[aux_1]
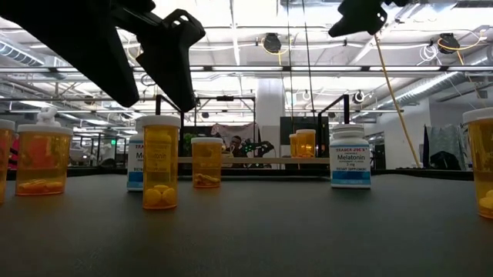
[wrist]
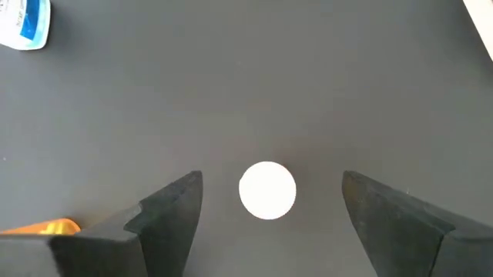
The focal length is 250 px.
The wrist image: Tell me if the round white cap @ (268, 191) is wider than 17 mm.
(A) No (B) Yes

B

